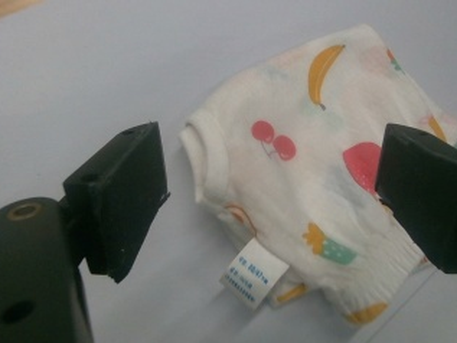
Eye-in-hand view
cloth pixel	(304, 173)
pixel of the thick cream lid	No thick cream lid in this image
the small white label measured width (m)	0.02
